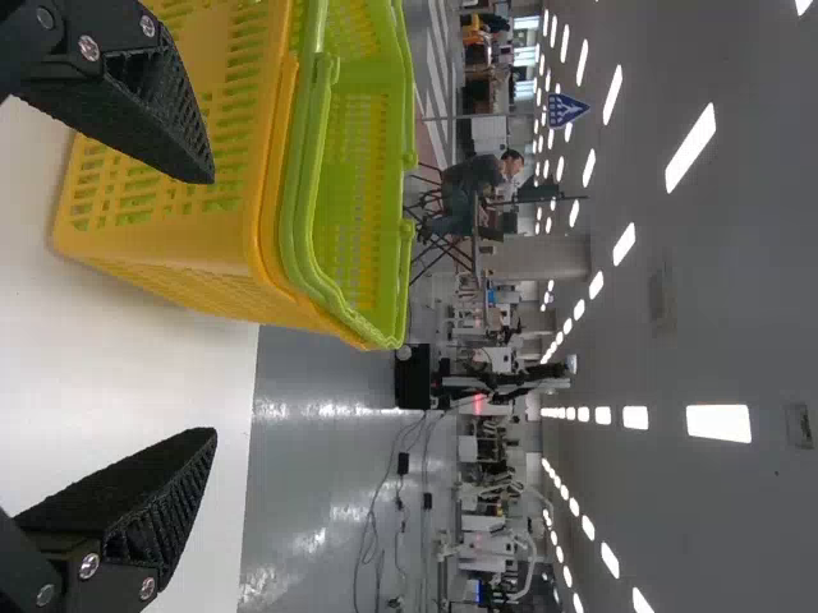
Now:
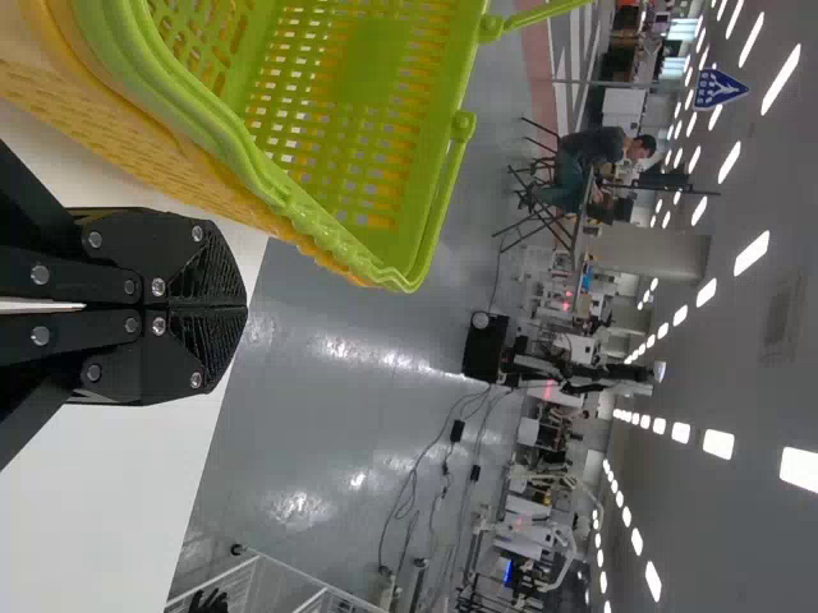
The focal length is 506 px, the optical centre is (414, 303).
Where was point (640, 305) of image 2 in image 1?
[543, 307]
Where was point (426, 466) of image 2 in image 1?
[381, 505]
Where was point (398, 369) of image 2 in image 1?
[338, 416]
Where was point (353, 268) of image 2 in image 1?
[370, 344]
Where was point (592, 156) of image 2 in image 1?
[474, 184]
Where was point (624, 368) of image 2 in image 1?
[542, 368]
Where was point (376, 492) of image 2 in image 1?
[340, 541]
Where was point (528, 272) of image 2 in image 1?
[438, 298]
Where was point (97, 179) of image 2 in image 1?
[157, 314]
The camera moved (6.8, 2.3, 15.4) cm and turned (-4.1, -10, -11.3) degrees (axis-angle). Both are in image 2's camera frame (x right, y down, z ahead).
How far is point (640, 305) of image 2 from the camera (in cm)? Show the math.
Match in image 1: (543, 307)
Lens distortion: small
With the camera's turn undone = (543, 307) rotated by (4.1, 10, 11.3) degrees = (642, 306)
Disparity in x = 642 - 640 = 2 px, too small to triangulate
Depth ≈ 935.8 cm
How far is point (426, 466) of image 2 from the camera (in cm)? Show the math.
Match in image 1: (381, 505)
Lens distortion: small
With the camera's turn undone = (381, 505) rotated by (4.1, 10, 11.3) degrees = (434, 462)
Disparity in x = 434 - 426 = 8 px, too small to triangulate
Depth ≈ 395.4 cm
